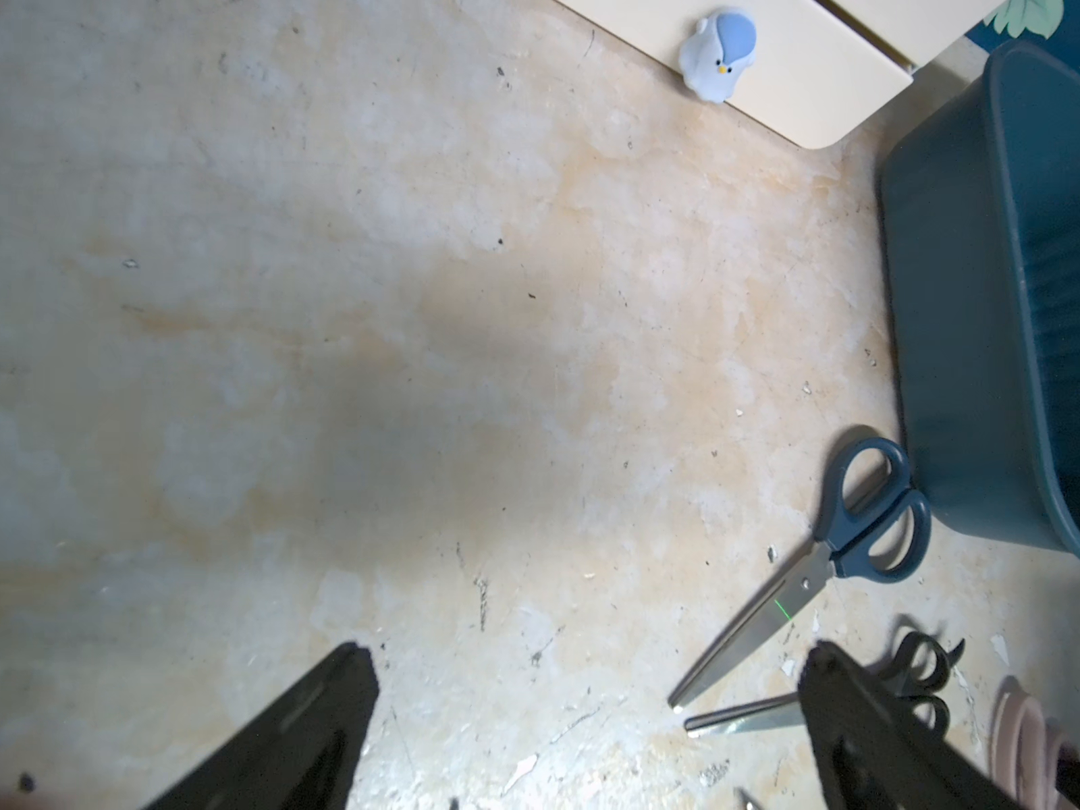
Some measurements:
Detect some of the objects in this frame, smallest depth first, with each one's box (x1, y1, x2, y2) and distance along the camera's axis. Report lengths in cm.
blue and white bird figurine: [679, 8, 757, 103]; 18.7 cm
white drawer unit: [560, 0, 995, 148]; 20.8 cm
blue-handled scissors: [669, 437, 931, 712]; 21.1 cm
black-handled scissors: [684, 630, 965, 737]; 23.1 cm

